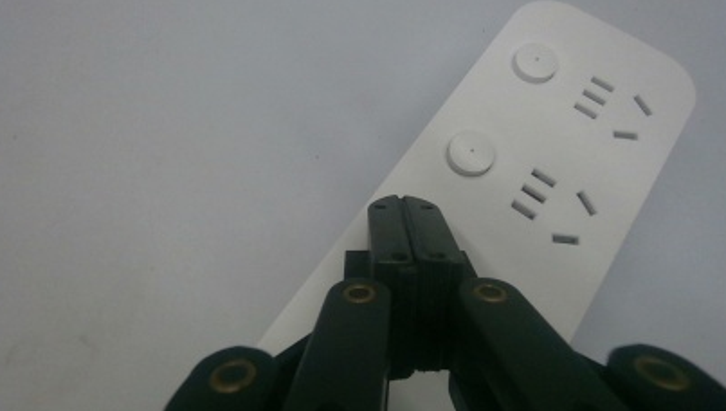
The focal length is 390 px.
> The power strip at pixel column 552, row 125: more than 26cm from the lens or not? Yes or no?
No.
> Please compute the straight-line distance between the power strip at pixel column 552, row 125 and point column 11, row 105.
approx 21.1cm
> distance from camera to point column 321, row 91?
Around 16.7cm.
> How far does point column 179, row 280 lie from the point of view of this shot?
Maybe 13.9cm.
